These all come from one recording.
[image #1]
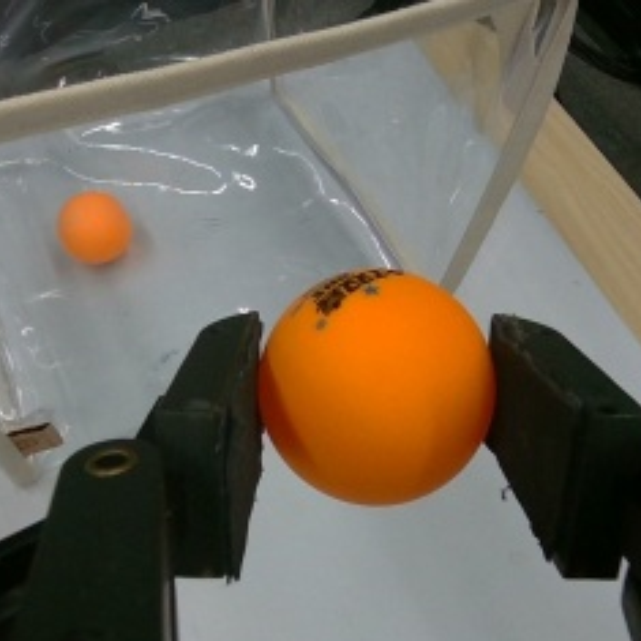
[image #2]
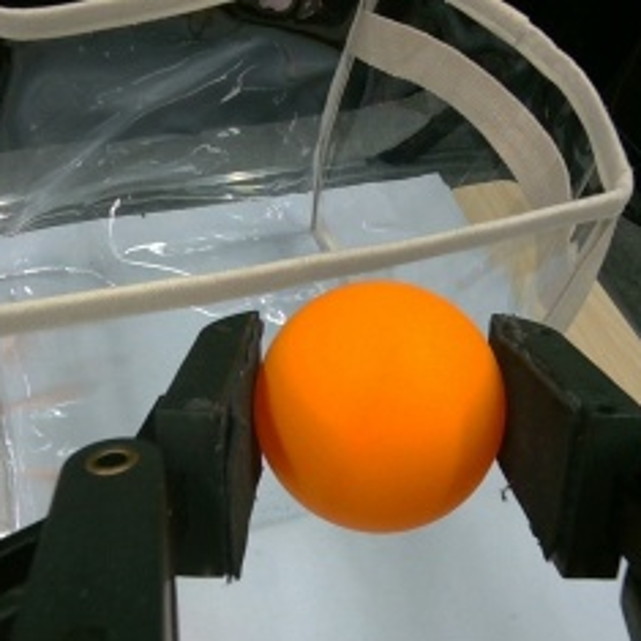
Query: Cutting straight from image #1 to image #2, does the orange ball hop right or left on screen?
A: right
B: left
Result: A: right
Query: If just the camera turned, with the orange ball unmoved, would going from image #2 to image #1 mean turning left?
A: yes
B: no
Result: B: no
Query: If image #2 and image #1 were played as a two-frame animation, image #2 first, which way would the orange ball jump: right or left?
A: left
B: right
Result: A: left
